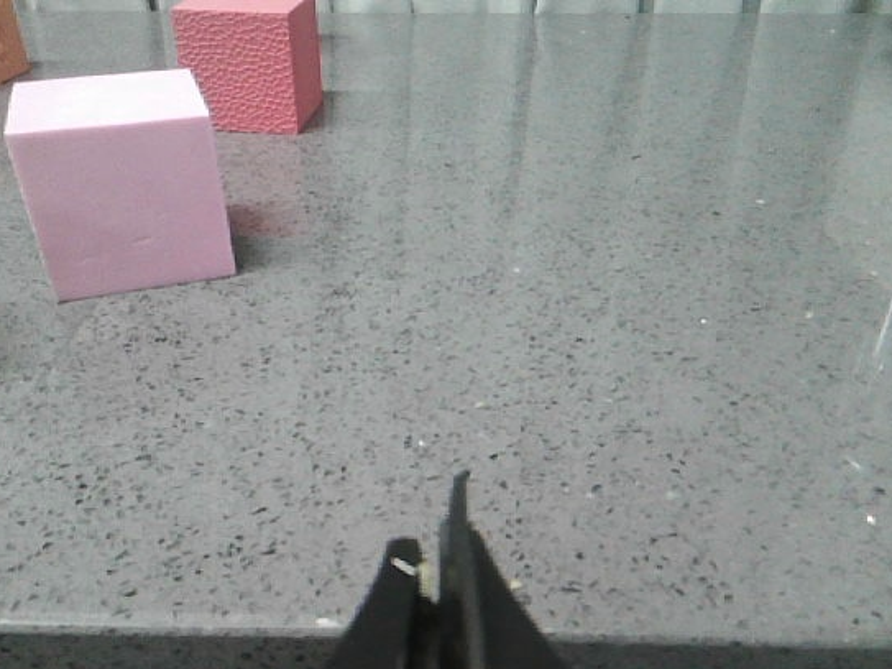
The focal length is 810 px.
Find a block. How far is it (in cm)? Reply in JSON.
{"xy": [115, 163], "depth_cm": 26.5}
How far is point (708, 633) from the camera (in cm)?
17.1
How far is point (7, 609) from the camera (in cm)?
17.6
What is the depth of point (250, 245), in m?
0.323
